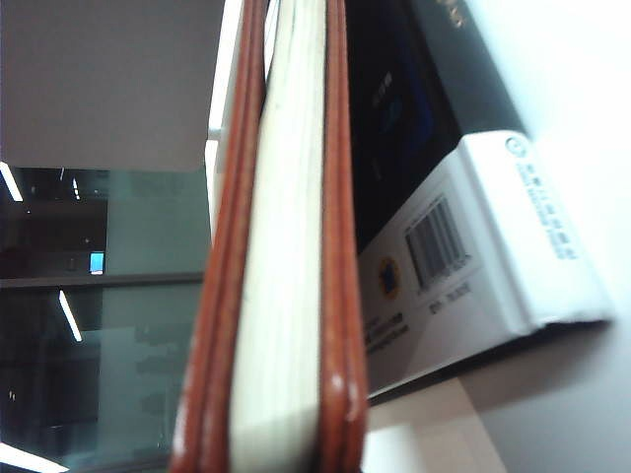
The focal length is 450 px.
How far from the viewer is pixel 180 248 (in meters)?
3.157

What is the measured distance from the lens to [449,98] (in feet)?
0.429

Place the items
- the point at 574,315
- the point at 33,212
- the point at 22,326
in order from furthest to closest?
the point at 33,212, the point at 22,326, the point at 574,315

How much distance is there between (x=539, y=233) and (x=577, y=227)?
0.53 inches

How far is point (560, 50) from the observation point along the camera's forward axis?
0.121 meters

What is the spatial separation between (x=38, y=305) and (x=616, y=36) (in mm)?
3299

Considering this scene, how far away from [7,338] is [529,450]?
3.271 m

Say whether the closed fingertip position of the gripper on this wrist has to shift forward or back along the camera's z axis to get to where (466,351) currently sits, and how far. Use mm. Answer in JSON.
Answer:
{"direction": "forward", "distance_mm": 28}

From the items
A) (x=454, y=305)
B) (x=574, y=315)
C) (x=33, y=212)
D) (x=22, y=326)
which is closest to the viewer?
(x=574, y=315)

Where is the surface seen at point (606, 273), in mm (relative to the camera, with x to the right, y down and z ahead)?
(69, 9, 109)

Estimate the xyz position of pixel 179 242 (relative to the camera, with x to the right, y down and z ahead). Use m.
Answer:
(-0.998, 0.055, 3.173)

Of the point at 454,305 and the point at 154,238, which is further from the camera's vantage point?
the point at 154,238

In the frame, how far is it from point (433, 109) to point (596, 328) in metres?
0.074

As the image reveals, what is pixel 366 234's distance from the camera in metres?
0.180

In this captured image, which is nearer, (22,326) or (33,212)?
(22,326)

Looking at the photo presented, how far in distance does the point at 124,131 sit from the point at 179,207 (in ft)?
8.792

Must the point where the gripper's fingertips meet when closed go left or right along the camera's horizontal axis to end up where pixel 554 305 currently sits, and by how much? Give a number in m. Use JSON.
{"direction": "right", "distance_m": 0.062}

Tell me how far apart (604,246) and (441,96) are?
6.0 centimetres

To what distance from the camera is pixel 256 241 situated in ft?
0.215

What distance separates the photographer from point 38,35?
54.0cm

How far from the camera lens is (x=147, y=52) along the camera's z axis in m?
0.590

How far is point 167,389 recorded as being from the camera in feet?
9.022

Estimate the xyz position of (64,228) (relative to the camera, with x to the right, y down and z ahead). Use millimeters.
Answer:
(-1742, -48, 3061)

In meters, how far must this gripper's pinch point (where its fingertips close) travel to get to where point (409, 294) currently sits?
0.069

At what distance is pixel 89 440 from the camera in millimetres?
2546

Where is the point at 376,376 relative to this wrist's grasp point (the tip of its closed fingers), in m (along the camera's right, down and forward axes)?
(0.030, 0.018, 0.078)

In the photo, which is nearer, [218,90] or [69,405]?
[218,90]
